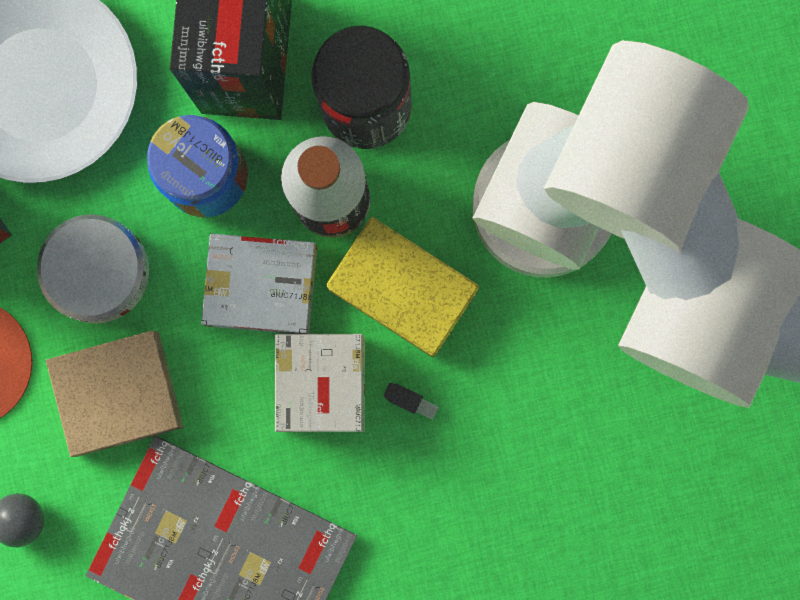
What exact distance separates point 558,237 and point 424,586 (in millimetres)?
318

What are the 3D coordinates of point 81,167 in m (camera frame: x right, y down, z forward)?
(-0.255, -0.106, 1.371)

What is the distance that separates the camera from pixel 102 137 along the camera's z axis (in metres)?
1.379

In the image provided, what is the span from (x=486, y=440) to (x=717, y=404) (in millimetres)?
187

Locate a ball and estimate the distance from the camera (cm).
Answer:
(20, 520), 133.2 cm

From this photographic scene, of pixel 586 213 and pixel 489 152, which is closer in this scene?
pixel 586 213

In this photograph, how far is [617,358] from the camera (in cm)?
137.5

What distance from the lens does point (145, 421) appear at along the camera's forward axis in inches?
53.09

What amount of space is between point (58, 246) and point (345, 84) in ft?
0.901

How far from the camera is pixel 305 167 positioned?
1.219 metres

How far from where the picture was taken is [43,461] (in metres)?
1.377

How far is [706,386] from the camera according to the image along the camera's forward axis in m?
1.040

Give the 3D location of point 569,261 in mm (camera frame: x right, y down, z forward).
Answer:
(124, -28, 1252)

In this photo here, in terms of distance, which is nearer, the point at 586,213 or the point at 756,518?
the point at 586,213

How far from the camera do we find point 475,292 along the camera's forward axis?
1.348 metres

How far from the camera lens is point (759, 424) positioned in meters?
1.369

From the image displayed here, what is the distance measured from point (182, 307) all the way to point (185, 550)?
0.194m

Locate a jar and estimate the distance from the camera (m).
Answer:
[197,166], 1.297 m

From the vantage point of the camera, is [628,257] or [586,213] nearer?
[586,213]
